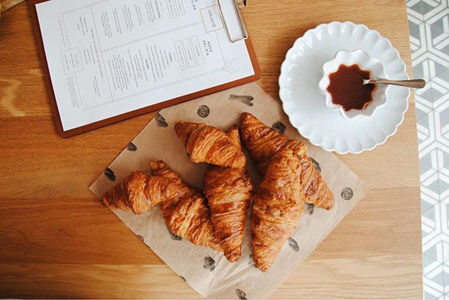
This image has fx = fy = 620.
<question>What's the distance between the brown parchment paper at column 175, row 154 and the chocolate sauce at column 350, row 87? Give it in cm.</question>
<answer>About 24.4 centimetres.</answer>
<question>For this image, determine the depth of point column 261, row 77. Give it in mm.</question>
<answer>About 821 millimetres.</answer>
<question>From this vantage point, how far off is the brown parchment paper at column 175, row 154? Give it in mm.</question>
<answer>About 822 millimetres.</answer>
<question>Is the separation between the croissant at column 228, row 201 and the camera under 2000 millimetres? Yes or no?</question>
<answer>Yes.</answer>
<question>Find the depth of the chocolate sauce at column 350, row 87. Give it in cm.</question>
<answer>About 78.3 centimetres.</answer>
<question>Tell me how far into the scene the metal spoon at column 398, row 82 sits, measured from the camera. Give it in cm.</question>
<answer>About 76.9 centimetres.</answer>
